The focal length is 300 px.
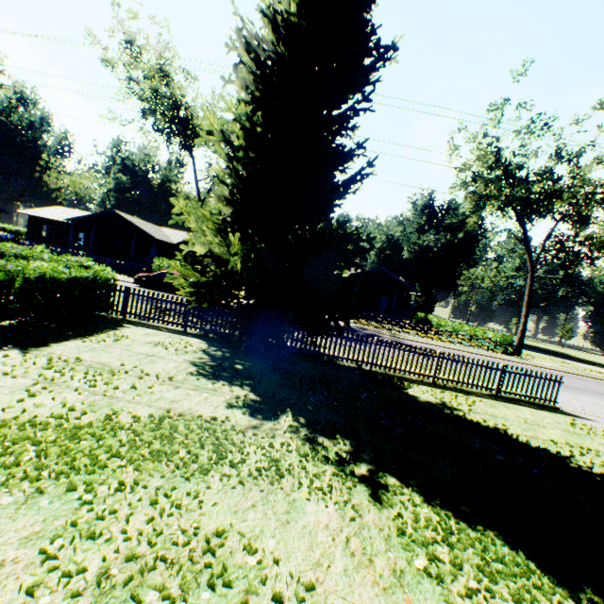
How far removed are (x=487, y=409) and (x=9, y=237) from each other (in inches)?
1668

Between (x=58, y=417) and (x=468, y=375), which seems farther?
(x=468, y=375)

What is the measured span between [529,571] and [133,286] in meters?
25.1

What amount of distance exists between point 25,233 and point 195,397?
65418 mm

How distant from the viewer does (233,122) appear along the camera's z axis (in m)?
8.88

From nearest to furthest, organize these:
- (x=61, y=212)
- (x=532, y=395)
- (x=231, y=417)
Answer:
(x=231, y=417) < (x=532, y=395) < (x=61, y=212)

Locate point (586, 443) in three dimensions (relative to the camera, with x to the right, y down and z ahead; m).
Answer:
(8.06, 4.00, 8.55)

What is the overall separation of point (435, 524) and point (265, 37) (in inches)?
494

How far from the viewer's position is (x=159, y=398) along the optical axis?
19.7 ft

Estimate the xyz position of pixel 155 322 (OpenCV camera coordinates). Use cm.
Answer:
(-590, 82, 1213)

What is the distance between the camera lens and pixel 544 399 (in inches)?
467

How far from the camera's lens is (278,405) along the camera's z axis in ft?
22.3

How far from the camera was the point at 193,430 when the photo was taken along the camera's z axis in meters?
5.09

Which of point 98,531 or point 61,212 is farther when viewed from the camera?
point 61,212

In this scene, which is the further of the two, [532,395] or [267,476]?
[532,395]

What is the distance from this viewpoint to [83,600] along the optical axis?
7.91ft

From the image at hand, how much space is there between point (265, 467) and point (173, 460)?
1307 millimetres

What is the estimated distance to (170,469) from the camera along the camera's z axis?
4094 mm

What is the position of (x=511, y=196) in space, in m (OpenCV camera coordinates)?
(17.94, -8.99, 25.80)

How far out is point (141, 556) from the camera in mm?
2854

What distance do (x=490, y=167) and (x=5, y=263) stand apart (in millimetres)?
33962

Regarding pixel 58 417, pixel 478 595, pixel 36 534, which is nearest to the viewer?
pixel 36 534

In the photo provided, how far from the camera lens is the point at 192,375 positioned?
300 inches
